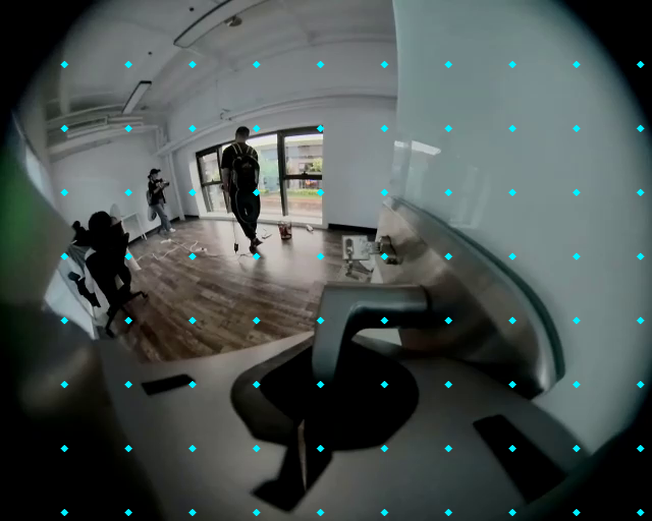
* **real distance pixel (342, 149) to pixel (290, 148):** 3 ft
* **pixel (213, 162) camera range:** 10 ft
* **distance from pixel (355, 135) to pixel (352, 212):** 4 ft
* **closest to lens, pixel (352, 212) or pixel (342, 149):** pixel (342, 149)
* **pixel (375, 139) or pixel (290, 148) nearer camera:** pixel (375, 139)
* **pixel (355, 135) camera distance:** 6 ft
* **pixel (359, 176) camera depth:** 7 ft
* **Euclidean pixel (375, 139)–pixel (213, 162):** 12 ft
